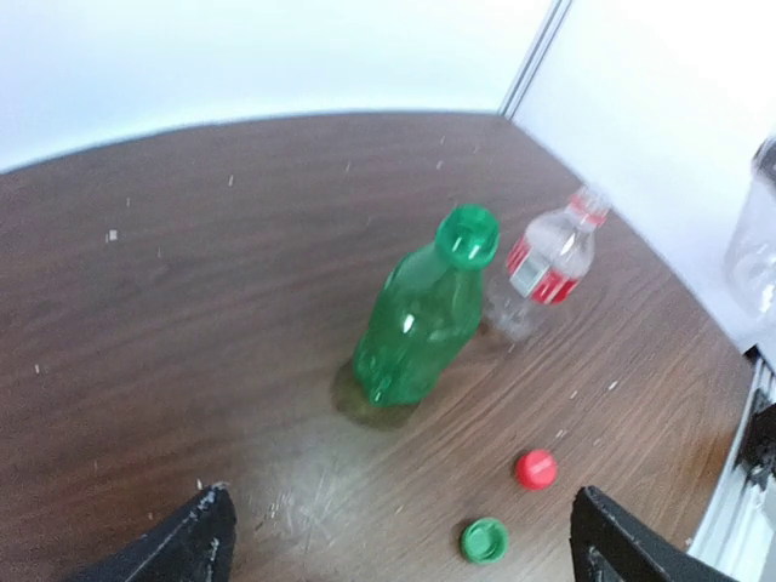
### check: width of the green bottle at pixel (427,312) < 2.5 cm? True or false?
False.

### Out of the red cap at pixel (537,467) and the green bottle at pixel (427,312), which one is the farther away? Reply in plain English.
I think the red cap.

